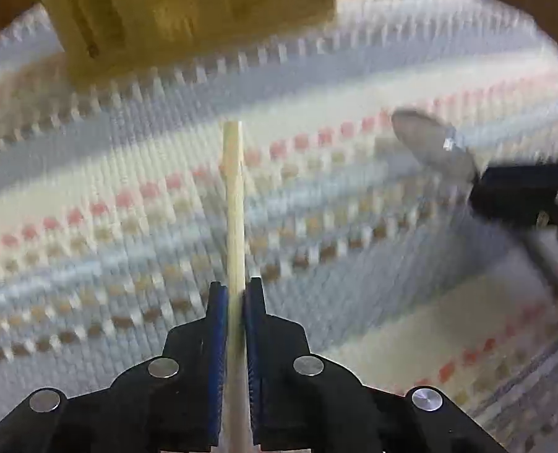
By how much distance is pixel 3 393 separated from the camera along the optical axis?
116 mm

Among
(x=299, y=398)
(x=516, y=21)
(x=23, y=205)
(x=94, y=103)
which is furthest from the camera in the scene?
(x=516, y=21)

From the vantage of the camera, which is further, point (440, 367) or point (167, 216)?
point (167, 216)

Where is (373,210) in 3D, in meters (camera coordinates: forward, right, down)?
(0.165, 0.042, -0.007)

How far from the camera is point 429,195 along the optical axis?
0.170 meters

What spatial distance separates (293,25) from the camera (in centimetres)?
21.3

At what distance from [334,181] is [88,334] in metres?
0.124

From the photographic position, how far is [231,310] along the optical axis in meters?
0.126

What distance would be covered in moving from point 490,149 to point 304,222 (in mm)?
120

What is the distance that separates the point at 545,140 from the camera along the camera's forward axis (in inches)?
7.72

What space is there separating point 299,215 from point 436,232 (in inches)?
2.48

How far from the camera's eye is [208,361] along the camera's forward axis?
0.278ft

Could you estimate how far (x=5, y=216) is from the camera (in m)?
0.152

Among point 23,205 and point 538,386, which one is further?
point 23,205

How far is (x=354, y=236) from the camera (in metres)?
0.159

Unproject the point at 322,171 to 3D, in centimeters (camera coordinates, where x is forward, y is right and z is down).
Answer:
(17.3, 2.0, -2.5)

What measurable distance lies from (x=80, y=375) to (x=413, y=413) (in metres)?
0.119

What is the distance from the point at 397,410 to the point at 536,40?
13.39 inches

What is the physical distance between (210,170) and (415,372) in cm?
12.4

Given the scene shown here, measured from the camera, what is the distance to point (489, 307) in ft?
0.479

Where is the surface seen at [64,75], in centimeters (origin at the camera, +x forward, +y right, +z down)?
(19.7, -13.3, -9.4)

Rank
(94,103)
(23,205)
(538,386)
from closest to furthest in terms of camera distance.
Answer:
1. (538,386)
2. (23,205)
3. (94,103)

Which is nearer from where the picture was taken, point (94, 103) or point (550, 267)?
point (550, 267)
